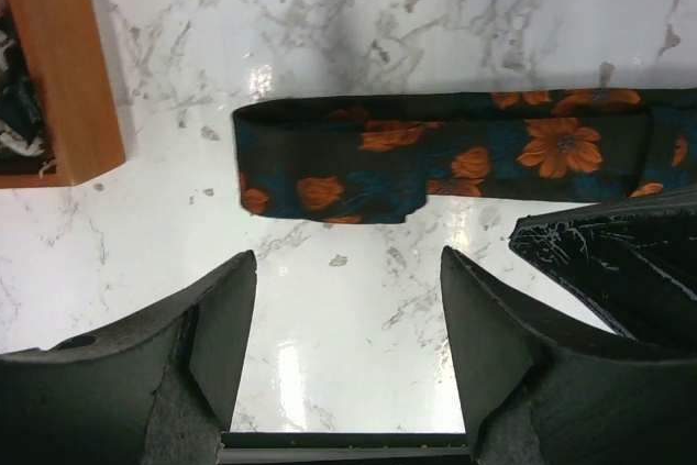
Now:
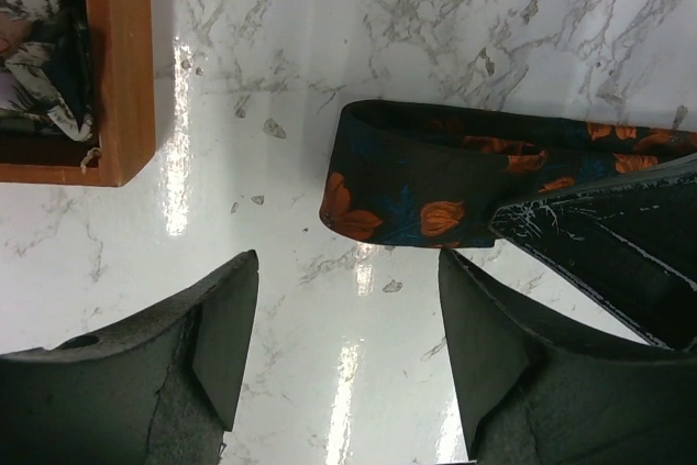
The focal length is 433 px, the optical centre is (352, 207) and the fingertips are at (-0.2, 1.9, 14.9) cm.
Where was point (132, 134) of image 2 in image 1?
[84, 148]
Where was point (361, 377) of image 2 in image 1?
[328, 345]
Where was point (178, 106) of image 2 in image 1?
[136, 124]
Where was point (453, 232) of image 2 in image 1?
[344, 207]
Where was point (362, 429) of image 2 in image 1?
[339, 394]
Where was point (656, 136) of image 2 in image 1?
[575, 97]
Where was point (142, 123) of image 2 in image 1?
[98, 140]
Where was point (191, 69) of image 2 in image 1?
[140, 95]
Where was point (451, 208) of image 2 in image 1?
[323, 184]
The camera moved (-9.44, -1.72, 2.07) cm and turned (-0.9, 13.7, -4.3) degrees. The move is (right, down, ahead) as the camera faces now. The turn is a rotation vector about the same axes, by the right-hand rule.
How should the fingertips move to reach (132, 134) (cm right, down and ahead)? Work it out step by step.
In image 1: (84, 148)
Lens distortion: small
Without the rotation = (84, 148) rotated by (0.9, -13.7, 4.3) degrees = (-82, 99)
Shift in x = -82 - 132 = -214 px
Pixels from centre = -82 - 352 = -434 px
Depth = (focal length * move right - pixels from centre * move ahead) / shift = (433 * (-9.44) - (-434) * 2.07) / (-214) = (-4087.52 - (-898.38)) / (-214) = -3189.14 / (-214) = 14.9 cm
Right of the camera = (x - centre x) * depth / focal length = (132 - 352) * 14.9 / 433 = -7.6 cm
Down from the camera = (y - centre y) * depth / focal length = (134 - 207) * 14.9 / 433 = -2.5 cm
From the fingertips = (right, down, depth) - fingertips = (-7.6, -2.5, 14.9) - (-0.2, 1.9, 14.9) = (-7.4, -4.4, 0.0) cm
Between the fingers? no
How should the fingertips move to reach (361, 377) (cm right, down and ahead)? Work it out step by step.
In image 1: (328, 345)
Lens distortion: small
Without the rotation = (328, 345) rotated by (0.9, -13.7, 4.3) degrees = (210, 337)
Shift in x = 210 - 361 = -151 px
Pixels from centre = 210 - 352 = -142 px
Depth = (focal length * move right - pixels from centre * move ahead) / shift = (433 * (-9.44) - (-142) * 2.07) / (-151) = (-4087.52 - (-293.94)) / (-151) = -3793.58 / (-151) = 25.1 cm
Right of the camera = (x - centre x) * depth / focal length = (361 - 352) * 25.1 / 433 = 0.5 cm
Down from the camera = (y - centre y) * depth / focal length = (377 - 207) * 25.1 / 433 = 9.9 cm
From the fingertips = (right, down, depth) - fingertips = (0.5, 9.9, 25.1) - (-0.2, 1.9, 14.9) = (0.7, 8.0, 10.2) cm
Between the fingers? no
